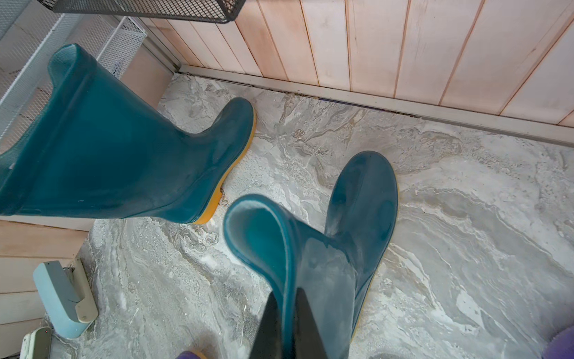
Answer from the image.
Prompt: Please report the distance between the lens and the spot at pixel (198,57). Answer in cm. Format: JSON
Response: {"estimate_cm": 55.0}

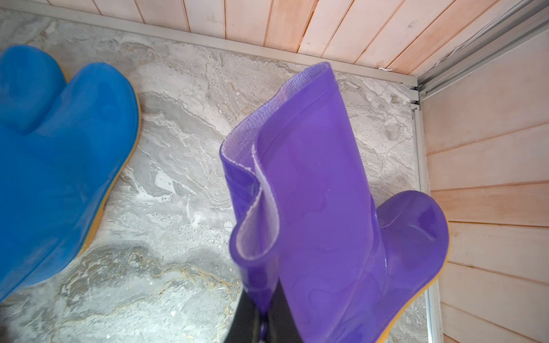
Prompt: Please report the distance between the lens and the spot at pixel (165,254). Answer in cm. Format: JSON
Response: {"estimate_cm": 26.0}

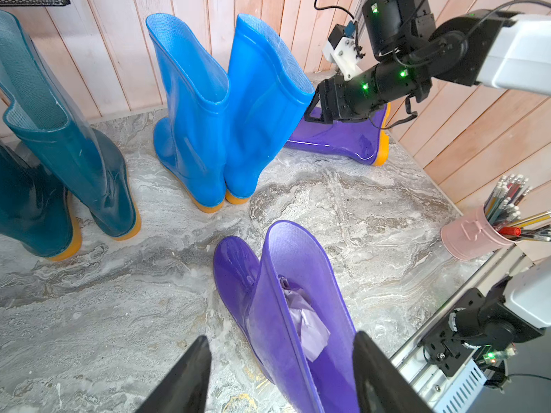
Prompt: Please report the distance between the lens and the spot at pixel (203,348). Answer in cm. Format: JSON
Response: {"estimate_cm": 8.5}

